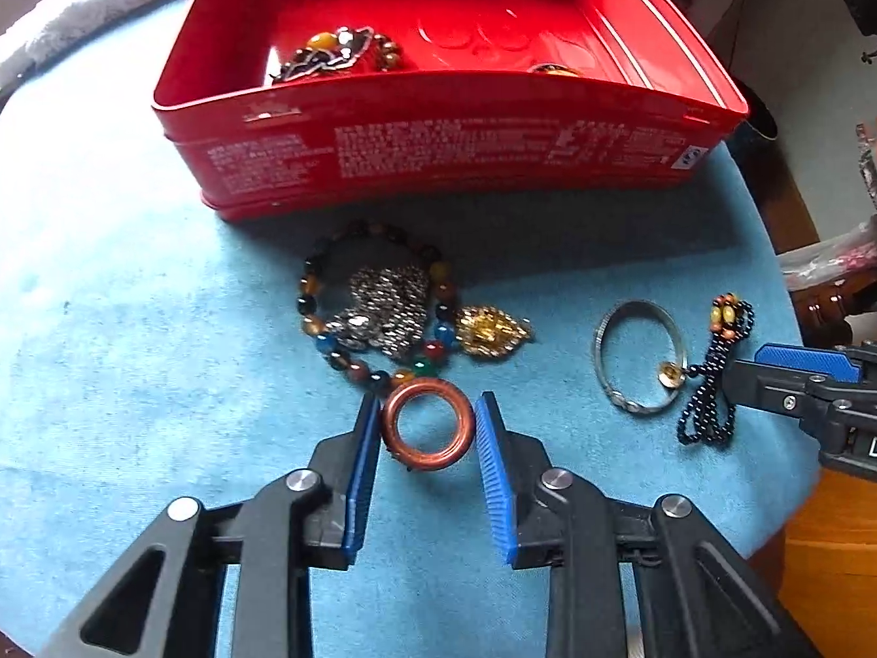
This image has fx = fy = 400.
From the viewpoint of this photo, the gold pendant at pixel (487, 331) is 5.7 in away.
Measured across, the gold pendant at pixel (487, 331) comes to 0.7 in.
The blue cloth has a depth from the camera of 5.2 in.
